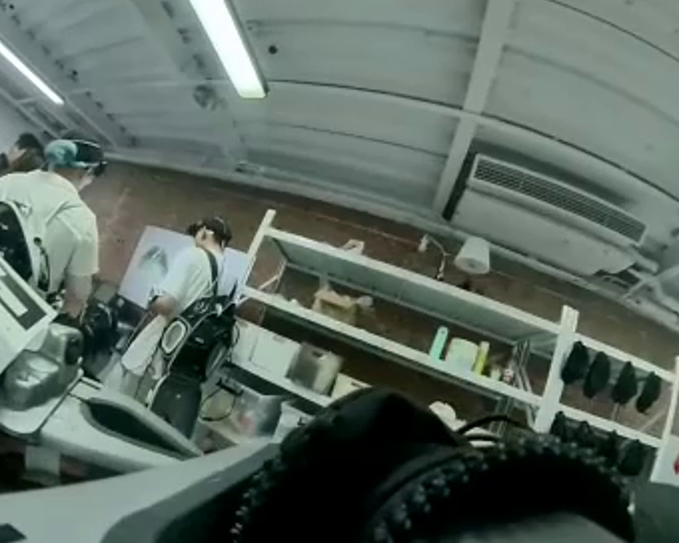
In the actual world, point 178,220 is how far from point 550,390? No need to be exact.

3.5 meters

Say which is more distant from the camera: point 464,50 or point 226,160.

point 226,160

How far is point 104,212 from me, looking through this camera? No need to be exact.

3.2 meters

Please tell me the depth of point 550,390 as seen from the camera. No need to be exact.

1.5 meters

